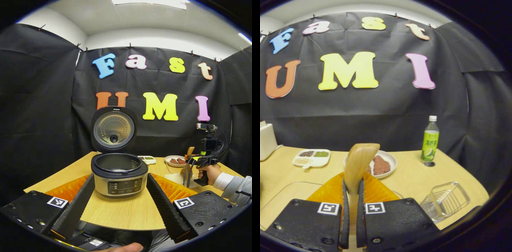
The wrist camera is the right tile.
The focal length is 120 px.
the wooden spoon located at (360, 158) z-depth:
94 millimeters
the wooden table located at (410, 178) compared to point (277, 83), nearer:
the wooden table located at (410, 178)
distance from camera to point (328, 146):
595 millimeters
which farther the green bottle located at (430, 140) vs point (416, 175):
the green bottle located at (430, 140)
point (414, 163) distance from lens:
455 millimeters
distance point (328, 146) to the divided dish located at (312, 157):
219 millimeters
